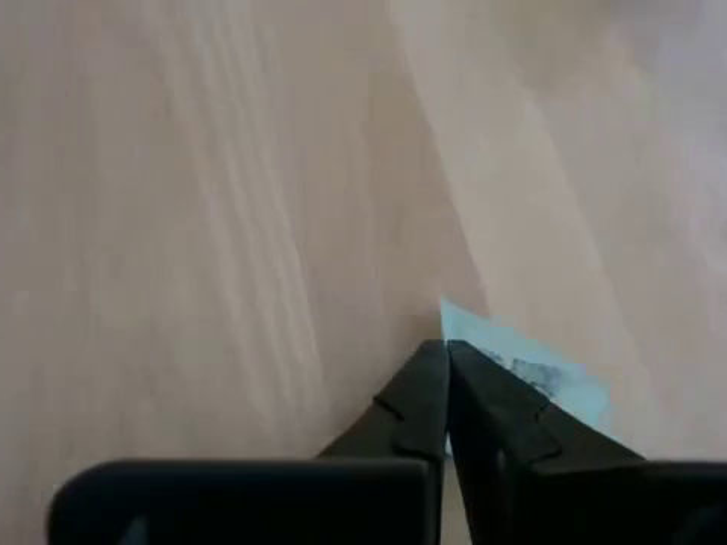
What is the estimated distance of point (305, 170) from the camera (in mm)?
142

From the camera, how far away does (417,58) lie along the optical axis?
176 mm

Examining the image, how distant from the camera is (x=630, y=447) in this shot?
13.5 cm

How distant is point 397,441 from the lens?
62 mm

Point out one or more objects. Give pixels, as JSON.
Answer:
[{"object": "sachet", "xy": [529, 368]}]

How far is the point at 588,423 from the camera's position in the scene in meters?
0.133

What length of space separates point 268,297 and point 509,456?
0.252 ft

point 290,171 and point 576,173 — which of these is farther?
point 576,173

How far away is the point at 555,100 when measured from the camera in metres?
0.191

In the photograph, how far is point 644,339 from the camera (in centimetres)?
15.3

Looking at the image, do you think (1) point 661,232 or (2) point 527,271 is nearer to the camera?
(2) point 527,271

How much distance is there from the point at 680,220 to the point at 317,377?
0.157 meters

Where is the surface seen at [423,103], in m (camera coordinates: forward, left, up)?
(0.168, -0.021, 0.058)

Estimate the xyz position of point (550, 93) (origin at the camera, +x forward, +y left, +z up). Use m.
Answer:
(0.192, -0.075, 0.072)

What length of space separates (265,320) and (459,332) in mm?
51

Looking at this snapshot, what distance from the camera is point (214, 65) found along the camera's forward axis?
5.83 inches

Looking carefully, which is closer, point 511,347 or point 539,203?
point 511,347

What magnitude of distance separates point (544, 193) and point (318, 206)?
0.267ft
